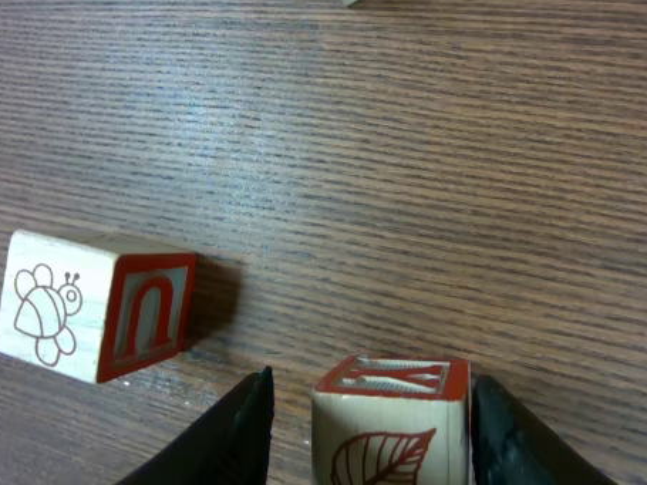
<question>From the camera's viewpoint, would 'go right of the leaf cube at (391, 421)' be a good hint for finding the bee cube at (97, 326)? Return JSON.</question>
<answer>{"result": "no"}</answer>
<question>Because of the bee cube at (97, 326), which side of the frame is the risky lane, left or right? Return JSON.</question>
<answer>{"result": "left"}</answer>
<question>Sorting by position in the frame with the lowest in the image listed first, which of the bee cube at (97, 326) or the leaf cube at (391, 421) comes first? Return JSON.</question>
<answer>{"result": "the leaf cube"}</answer>
